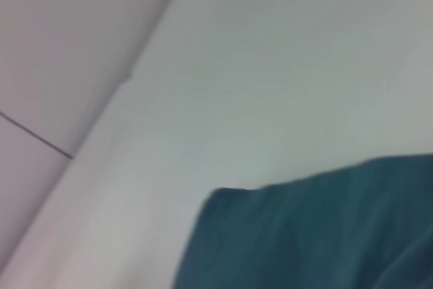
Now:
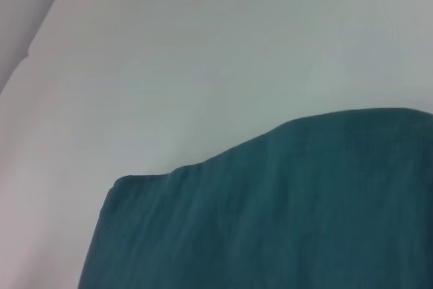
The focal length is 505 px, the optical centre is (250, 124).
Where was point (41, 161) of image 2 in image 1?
[141, 173]
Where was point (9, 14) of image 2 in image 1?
[118, 39]
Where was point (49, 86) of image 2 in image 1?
[151, 105]
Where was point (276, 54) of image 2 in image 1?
[375, 84]
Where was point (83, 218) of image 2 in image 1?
[179, 227]
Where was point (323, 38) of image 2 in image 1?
[424, 71]
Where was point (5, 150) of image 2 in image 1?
[107, 161]
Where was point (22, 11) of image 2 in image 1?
[129, 36]
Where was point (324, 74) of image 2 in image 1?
[425, 106]
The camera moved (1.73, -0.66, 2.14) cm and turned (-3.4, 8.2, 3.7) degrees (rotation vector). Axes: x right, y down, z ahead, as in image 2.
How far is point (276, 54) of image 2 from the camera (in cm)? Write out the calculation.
Match in image 1: (375, 84)
Lens distortion: small
Without the rotation = (375, 84) rotated by (3.4, -8.2, -3.7) degrees = (297, 49)
Disparity in x = 297 - 276 = 21 px
Pixels from centre = 297 - 250 = 47 px
Depth = (focal length · move right - pixels from centre · move ahead) / disparity = (505 · 1.73 - 47 · 2.14) / 21 = (873.65 - 100.58) / 21 = 773.07 / 21 = 36.8 cm
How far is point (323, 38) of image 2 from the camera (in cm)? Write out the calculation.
Match in image 1: (424, 71)
Lens distortion: small
Without the rotation = (424, 71) rotated by (3.4, -8.2, -3.7) degrees = (343, 34)
Disparity in x = 343 - 323 = 20 px
Pixels from centre = 343 - 250 = 93 px
Depth = (focal length · move right - pixels from centre · move ahead) / disparity = (505 · 1.73 - 93 · 2.14) / 20 = (873.65 - 199.02) / 20 = 674.63 / 20 = 33.7 cm
